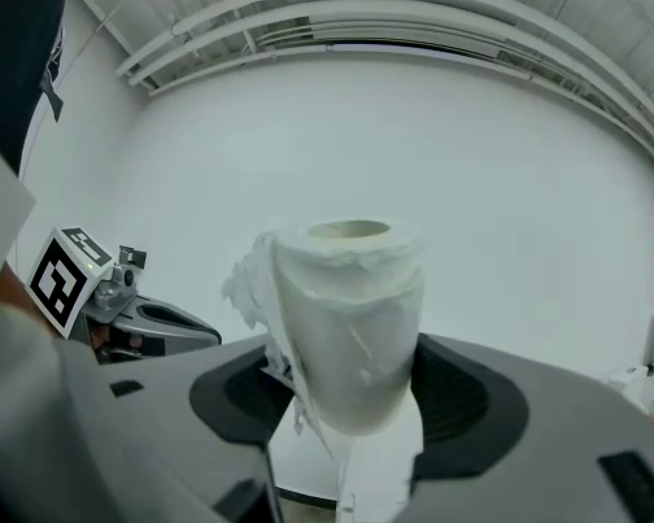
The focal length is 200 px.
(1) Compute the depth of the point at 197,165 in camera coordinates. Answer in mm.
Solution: Approx. 940 mm.
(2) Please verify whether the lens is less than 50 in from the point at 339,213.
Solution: Yes.
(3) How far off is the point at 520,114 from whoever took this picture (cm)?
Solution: Approx. 61.8 cm.
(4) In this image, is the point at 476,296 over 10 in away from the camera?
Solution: Yes.
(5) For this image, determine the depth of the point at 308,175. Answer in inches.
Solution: Approx. 31.4 in.
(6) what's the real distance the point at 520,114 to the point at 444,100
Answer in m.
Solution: Approx. 0.530 m.
